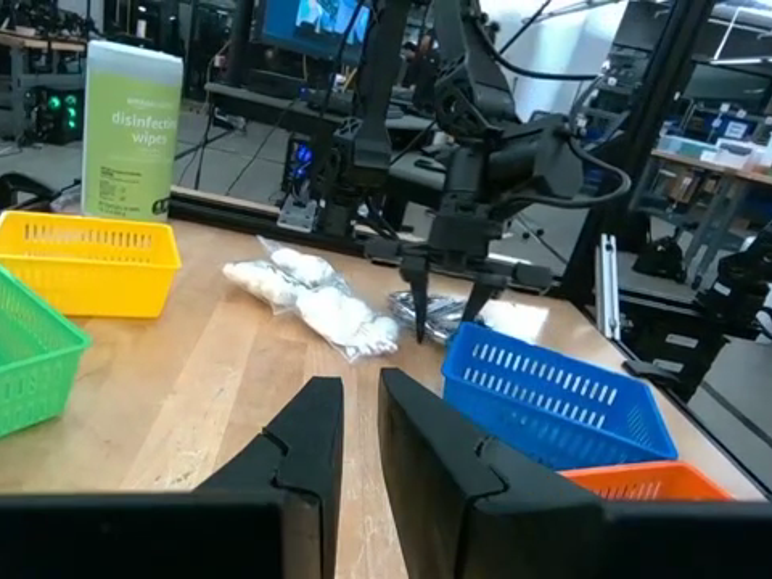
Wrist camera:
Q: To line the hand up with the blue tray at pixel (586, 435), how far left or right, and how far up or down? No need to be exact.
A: 17 cm right, 15 cm down.
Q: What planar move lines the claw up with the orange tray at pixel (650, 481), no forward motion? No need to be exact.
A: 20 cm right, 16 cm down.
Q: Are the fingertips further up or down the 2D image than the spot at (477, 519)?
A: Up.
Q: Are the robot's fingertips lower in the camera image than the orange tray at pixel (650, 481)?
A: No.
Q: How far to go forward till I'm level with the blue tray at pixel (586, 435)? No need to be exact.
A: 19 cm.
